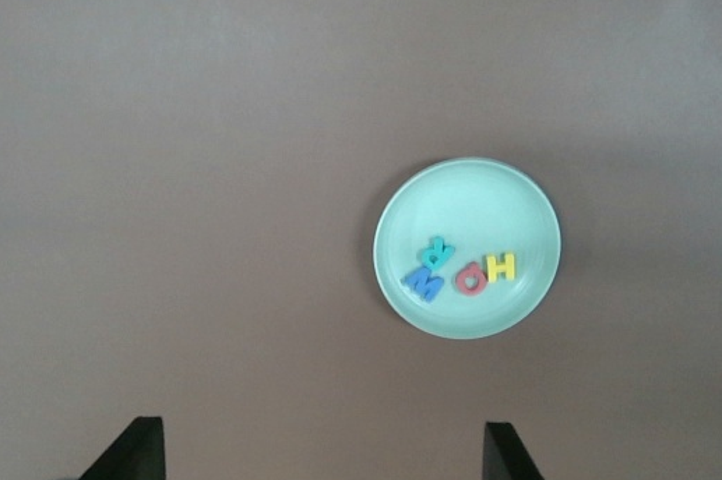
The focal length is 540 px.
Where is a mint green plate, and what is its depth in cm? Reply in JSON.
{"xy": [474, 203], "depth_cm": 58.6}
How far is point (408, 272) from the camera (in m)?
0.606
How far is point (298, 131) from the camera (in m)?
0.575
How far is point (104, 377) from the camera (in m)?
0.655
